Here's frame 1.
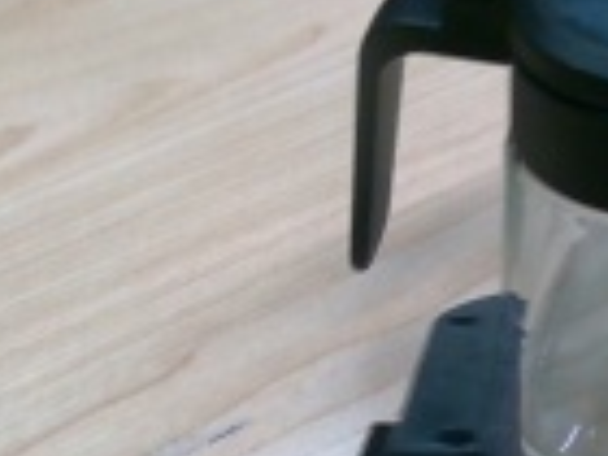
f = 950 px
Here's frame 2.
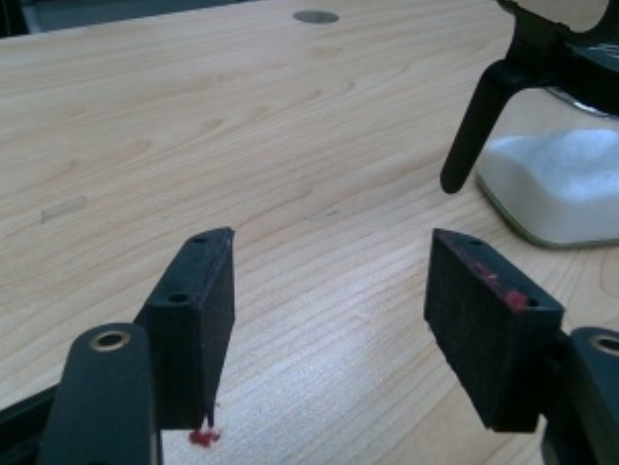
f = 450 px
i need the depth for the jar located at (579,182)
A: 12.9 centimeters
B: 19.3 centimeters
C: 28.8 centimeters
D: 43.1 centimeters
B
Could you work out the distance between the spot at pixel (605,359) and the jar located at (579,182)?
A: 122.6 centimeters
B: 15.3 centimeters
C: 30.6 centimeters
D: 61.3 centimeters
B
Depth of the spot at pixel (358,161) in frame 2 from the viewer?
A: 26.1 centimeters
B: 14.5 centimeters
A
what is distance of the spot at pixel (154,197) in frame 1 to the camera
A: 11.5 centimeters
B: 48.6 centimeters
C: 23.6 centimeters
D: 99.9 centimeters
C
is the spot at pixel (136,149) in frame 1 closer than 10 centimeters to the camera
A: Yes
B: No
B
